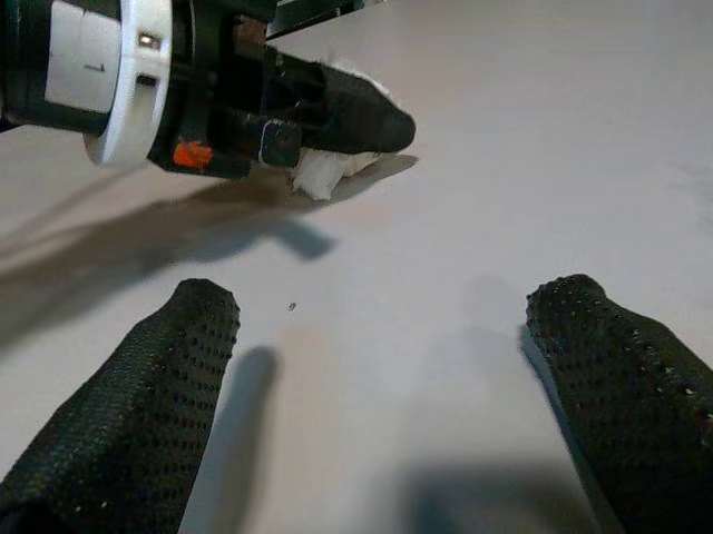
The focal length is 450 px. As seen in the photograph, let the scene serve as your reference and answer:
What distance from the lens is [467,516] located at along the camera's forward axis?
78 mm

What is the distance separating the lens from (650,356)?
0.217ft

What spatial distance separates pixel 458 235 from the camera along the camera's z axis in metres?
0.143

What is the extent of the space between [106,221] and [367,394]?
15.9cm

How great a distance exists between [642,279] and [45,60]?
0.514 feet

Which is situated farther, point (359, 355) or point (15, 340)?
point (15, 340)

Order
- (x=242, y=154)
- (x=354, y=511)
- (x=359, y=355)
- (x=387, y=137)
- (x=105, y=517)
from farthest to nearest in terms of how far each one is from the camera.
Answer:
1. (x=387, y=137)
2. (x=242, y=154)
3. (x=359, y=355)
4. (x=354, y=511)
5. (x=105, y=517)

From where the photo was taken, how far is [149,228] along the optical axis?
0.618 feet

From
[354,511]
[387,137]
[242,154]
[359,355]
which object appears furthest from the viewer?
[387,137]

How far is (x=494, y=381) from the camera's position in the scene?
98mm

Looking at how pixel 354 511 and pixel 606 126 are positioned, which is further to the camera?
pixel 606 126

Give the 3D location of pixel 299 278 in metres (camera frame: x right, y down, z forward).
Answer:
(-0.018, 0.006, 0.140)

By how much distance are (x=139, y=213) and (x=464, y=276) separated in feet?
0.493

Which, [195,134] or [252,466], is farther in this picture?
[195,134]

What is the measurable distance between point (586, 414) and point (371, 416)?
4.2cm

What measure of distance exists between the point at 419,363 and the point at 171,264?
0.101 m

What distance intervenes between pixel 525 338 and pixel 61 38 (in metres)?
0.132

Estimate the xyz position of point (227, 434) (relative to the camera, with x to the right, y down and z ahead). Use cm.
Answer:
(-2.9, 4.0, 10.2)

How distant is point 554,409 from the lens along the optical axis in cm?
9.0

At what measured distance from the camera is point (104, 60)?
11.3cm

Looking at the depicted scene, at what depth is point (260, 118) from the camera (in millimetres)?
134

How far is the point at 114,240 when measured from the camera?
18.5cm

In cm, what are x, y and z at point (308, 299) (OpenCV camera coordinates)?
(-1.4, 1.2, 13.1)
